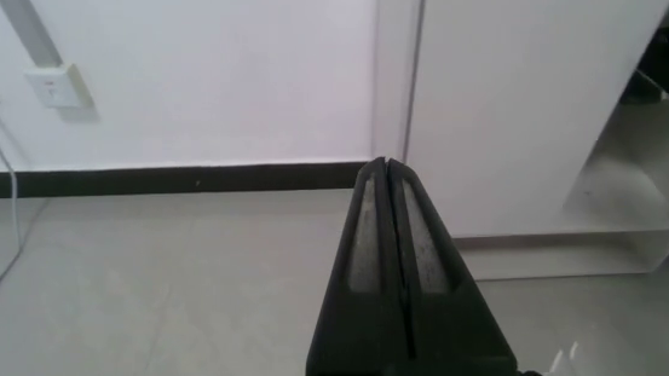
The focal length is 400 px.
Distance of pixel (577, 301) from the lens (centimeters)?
About 74.3 cm.
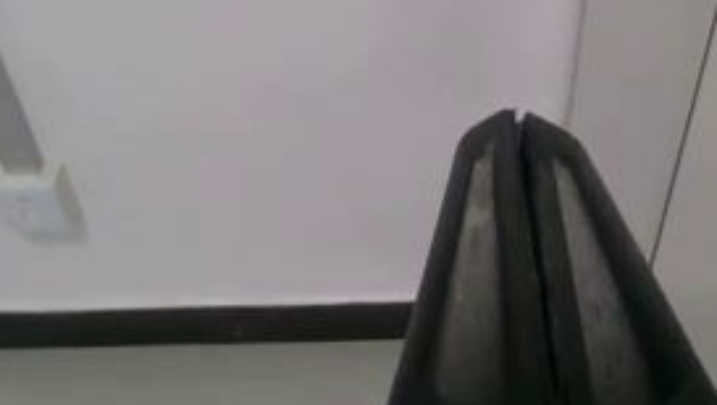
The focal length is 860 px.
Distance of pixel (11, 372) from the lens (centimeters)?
About 117.5 cm.
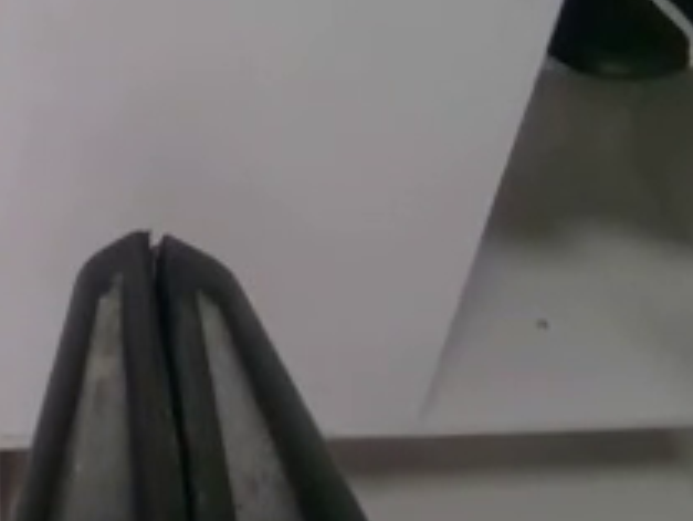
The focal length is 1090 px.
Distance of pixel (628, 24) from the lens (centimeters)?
About 64.5 cm.
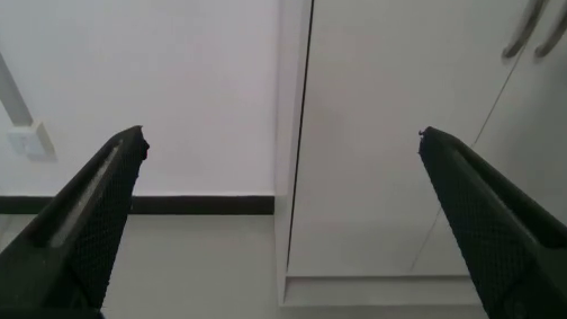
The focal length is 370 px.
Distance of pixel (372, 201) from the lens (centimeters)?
About 64.6 cm.
